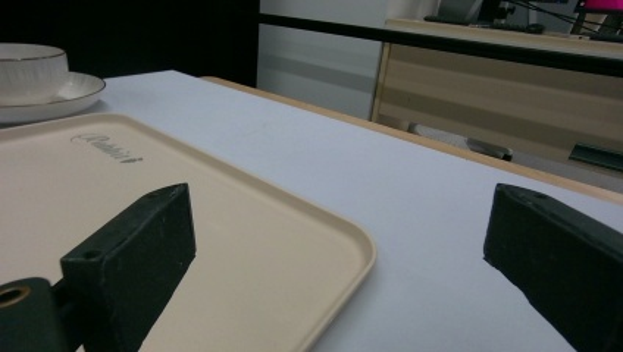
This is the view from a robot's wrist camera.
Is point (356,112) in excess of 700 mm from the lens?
yes

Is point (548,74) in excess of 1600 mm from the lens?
no

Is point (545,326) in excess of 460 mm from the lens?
no

